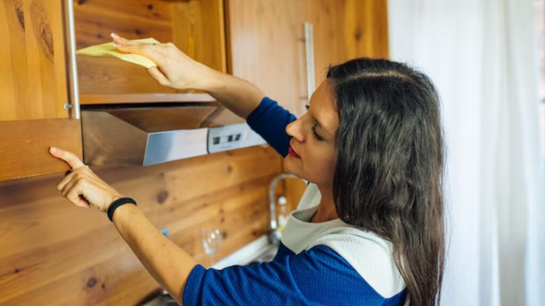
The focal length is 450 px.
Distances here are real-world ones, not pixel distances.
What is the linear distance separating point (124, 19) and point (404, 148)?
97 cm

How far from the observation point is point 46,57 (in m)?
0.82

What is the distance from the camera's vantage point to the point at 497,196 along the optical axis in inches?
65.1

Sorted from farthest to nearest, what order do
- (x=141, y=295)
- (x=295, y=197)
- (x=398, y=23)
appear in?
(x=295, y=197), (x=398, y=23), (x=141, y=295)

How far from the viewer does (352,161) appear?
31.6 inches

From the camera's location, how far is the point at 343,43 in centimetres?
215

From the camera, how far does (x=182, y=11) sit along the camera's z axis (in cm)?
146

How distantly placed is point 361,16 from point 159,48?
1.43m

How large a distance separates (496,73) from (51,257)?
1.57 meters

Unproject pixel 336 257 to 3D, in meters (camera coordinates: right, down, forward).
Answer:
(0.11, 0.17, 0.75)

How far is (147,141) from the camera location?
3.20 feet

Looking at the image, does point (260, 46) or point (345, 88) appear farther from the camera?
point (260, 46)

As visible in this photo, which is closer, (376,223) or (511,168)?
(376,223)

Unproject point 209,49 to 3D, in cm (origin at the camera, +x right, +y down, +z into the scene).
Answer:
(-20, -32, 139)

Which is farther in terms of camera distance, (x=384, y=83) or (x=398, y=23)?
(x=398, y=23)

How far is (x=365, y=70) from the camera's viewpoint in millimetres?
869

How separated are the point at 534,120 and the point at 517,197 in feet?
0.91

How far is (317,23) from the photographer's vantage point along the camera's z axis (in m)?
1.91

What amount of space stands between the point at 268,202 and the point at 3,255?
4.17 feet

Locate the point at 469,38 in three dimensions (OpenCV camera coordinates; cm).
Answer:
(74, -43, 168)

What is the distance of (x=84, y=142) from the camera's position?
0.90 m

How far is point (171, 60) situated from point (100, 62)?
16.6 inches

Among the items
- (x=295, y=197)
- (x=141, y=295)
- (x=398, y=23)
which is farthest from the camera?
(x=295, y=197)
